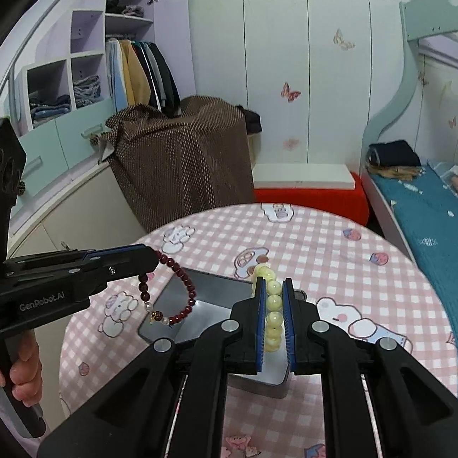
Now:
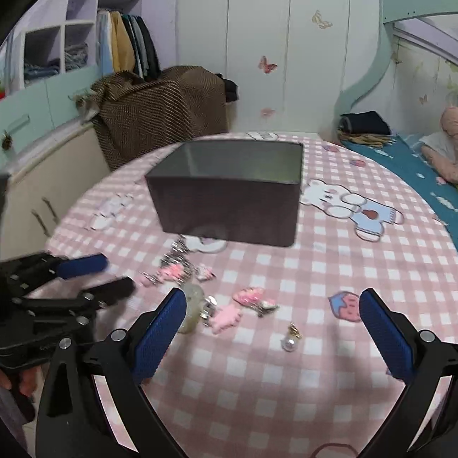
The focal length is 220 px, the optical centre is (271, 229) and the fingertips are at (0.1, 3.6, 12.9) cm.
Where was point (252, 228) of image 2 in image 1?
[247, 382]
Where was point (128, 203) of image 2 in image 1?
[134, 308]
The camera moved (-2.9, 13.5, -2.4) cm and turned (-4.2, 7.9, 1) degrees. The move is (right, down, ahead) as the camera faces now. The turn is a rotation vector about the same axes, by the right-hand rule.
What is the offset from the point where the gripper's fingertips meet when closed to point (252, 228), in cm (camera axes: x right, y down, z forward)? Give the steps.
Match in image 1: (247, 382)
Lens distortion: too large to triangulate
Depth ≈ 19.3 cm
Right of the camera = (x - centre x) · depth / focal length = (252 - 271) · 19.3 / 220 = -1.7 cm
Down from the camera = (y - centre y) · depth / focal length = (228 - 229) · 19.3 / 220 = -0.1 cm
Offset = (right, down, depth) - fingertips = (-1.7, -0.1, 19.3) - (0.1, 3.6, 12.9) = (-1.8, -3.7, 6.4) cm
Would closing now pinch that exact spot? no
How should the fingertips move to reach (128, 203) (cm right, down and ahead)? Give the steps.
Match in image 1: (134, 308)
Lens distortion: too large to triangulate
Depth ≈ 25.6 cm
Right of the camera ≈ -19.8 cm
Down from the camera ≈ -3.6 cm
Offset = (right, down, depth) - fingertips = (-19.8, -3.6, 25.6) - (0.1, 3.6, 12.9) = (-19.9, -7.2, 12.7) cm
Would closing now pinch that exact spot? no
